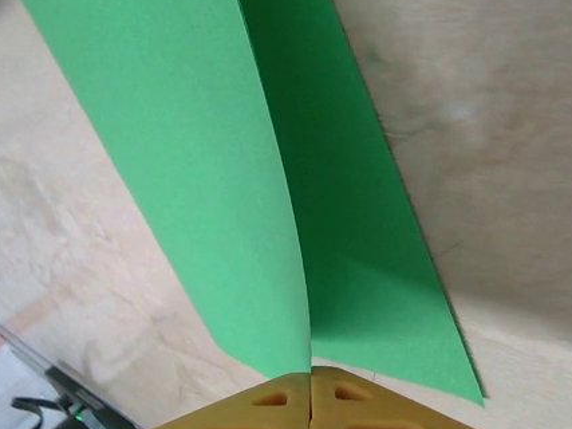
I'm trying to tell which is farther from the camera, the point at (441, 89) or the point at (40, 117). The point at (40, 117).
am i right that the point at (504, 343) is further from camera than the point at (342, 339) No.
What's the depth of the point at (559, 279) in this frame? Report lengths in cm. 8.1 centimeters.
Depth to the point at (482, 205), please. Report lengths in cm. 8.3 centimeters.
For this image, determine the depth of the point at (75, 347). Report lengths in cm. 39.1 centimeters.
